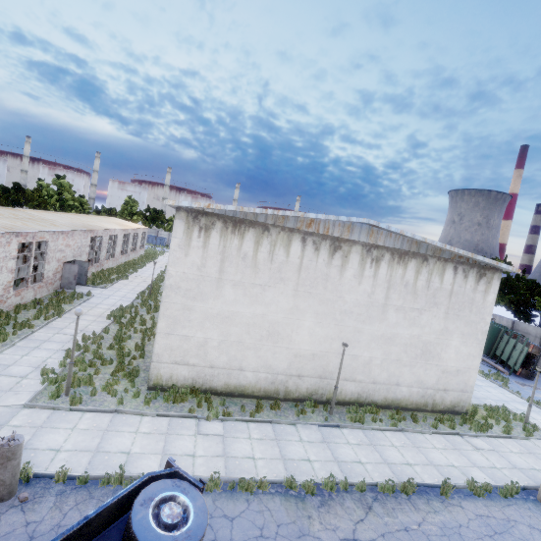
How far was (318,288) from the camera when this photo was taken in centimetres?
1448

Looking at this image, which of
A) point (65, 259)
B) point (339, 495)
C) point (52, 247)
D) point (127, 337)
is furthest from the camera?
point (65, 259)

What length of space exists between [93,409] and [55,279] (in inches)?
696

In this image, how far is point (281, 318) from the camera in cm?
1435

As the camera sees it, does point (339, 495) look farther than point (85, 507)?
Yes

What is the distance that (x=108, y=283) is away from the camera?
31.0m

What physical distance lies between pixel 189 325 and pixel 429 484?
10540mm

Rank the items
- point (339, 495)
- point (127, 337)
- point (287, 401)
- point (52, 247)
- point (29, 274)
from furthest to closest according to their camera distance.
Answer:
point (52, 247) → point (29, 274) → point (127, 337) → point (287, 401) → point (339, 495)

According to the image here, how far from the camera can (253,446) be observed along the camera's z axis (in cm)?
1142

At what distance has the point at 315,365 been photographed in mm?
14987

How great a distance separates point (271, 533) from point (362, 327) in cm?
914

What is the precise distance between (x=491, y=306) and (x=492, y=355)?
17.4m

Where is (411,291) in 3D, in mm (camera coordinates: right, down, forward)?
(6904, 1002, 15413)

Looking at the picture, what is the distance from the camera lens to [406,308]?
50.9ft

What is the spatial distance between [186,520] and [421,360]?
45.9ft

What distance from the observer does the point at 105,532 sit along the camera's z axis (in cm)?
527

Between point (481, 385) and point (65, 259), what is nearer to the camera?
point (481, 385)

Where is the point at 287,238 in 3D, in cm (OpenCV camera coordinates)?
(74, -144, 1388)

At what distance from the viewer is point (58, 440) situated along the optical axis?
995 cm

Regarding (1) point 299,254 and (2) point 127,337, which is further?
(2) point 127,337

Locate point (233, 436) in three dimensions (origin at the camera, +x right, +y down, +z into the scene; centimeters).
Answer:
(-137, 610, 1174)

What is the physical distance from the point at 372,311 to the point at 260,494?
29.6ft

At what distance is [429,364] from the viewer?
16181 mm
